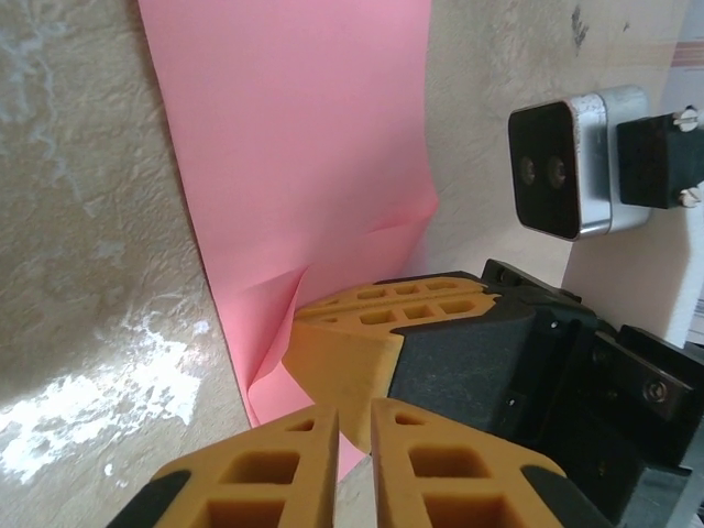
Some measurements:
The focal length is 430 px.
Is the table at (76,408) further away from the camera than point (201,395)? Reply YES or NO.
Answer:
NO
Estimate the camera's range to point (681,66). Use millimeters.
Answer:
493 mm
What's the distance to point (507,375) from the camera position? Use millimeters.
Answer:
117 mm
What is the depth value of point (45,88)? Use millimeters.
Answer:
75 mm
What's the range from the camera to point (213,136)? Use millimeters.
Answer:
101 mm
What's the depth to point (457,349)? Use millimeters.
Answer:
112 mm
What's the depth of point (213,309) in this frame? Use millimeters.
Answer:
114 mm
